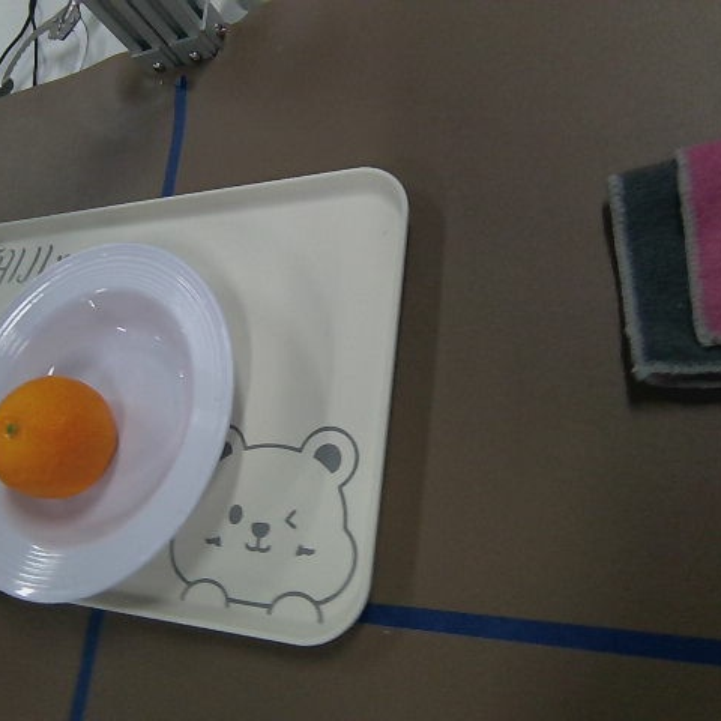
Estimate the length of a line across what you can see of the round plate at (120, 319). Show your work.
Physical size ~ 23.1 cm
Edge pixels: (14, 596), (164, 251)
Size in the image = sqrt((164 - 14)**2 + (596 - 251)**2) = 376 px
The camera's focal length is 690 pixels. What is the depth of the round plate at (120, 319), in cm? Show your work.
Depth = focal length * physical size / size in the image = 690 * 23.1 / 376 = 42.4 cm
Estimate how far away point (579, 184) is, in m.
0.362
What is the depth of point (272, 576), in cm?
36.5
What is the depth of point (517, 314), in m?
0.356
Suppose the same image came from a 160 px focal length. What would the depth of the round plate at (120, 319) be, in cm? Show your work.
Depth = focal length * physical size / size in the image = 160 * 23.1 / 376 = 9.8 cm
